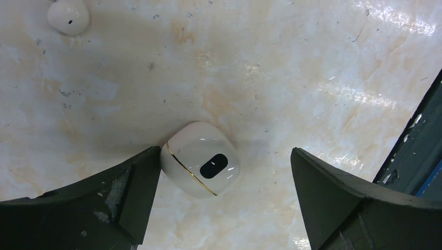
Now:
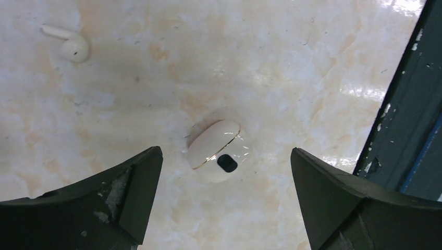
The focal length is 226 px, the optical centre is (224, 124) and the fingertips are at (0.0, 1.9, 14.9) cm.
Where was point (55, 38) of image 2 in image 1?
out of view
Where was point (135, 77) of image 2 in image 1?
[149, 64]
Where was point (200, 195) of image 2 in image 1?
[211, 208]
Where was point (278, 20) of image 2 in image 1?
[330, 8]
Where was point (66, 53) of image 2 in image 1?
[56, 21]
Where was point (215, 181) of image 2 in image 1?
[230, 193]
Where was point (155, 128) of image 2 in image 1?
[167, 130]
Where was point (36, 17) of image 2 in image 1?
out of view
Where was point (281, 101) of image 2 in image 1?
[317, 105]
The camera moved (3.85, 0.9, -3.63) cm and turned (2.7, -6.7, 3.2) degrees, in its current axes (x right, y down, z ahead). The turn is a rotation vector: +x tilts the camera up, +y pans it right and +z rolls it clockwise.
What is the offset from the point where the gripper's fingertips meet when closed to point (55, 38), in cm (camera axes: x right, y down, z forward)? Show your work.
Match in image 1: out of view, so can't triangulate
Depth ≈ 15.5 cm
Right of the camera ≈ -11.8 cm
Down from the camera ≈ -6.0 cm
Offset = (right, down, depth) − fingertips = (-11.8, -6.0, 15.5) − (0.0, 1.9, 14.9) = (-11.8, -7.9, 0.6) cm
Between the fingers? no
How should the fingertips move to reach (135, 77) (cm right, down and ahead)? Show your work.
Match in image 1: (149, 64)
Lens distortion: small
Corrected for the turn = (149, 64) rotated by (-2.7, 6.7, -3.2) degrees = (175, 80)
Disparity in x = 175 − 135 = 40 px
Pixels from centre = 175 − 224 = -49 px
Depth = (focal length × move right − pixels from centre × move ahead) / disparity = (226 × 3.85 − (-49) × (-3.63)) / 40 = (870.1 − 177.87) / 40 = 692.23 / 40 = 17.3 cm
Right of the camera = (x − centre x) × depth / focal length = (135 − 224) × 17.3 / 226 = -6.8 cm
Down from the camera = (y − centre y) × depth / focal length = (77 − 124) × 17.3 / 226 = -3.6 cm
Offset = (right, down, depth) − fingertips = (-6.8, -3.6, 17.3) − (0.0, 1.9, 14.9) = (-6.8, -5.5, 2.4) cm
Between the fingers? no
